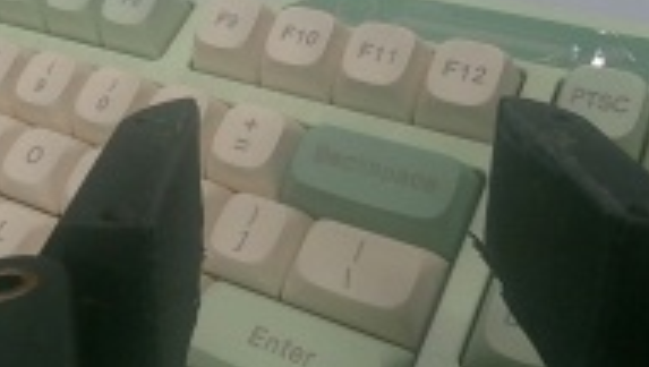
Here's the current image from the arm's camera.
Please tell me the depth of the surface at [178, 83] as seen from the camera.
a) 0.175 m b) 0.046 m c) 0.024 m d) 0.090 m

a) 0.175 m

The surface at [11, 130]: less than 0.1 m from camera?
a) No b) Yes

a) No

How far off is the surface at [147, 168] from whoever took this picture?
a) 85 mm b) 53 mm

a) 85 mm

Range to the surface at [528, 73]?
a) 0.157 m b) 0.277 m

a) 0.157 m

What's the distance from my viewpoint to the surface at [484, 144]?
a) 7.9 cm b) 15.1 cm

b) 15.1 cm

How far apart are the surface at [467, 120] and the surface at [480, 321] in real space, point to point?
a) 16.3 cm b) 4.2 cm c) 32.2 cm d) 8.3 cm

b) 4.2 cm

